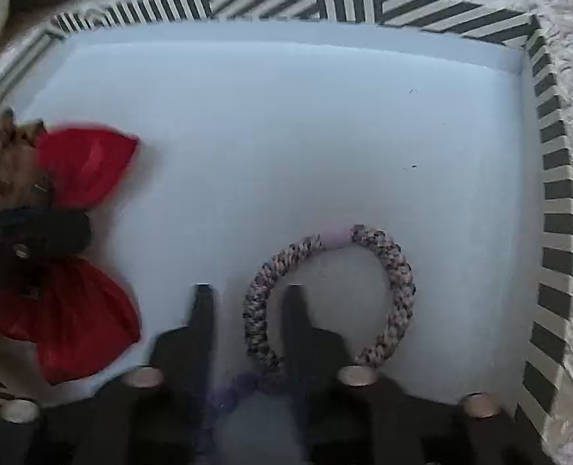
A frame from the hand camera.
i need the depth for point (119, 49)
The depth is 255 millimetres.
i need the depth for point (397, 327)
The depth is 126 millimetres.
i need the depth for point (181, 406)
The depth is 72 millimetres.
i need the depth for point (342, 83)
The depth is 189 millimetres.
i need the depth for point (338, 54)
The depth is 200 millimetres.
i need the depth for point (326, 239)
The depth is 148 millimetres.
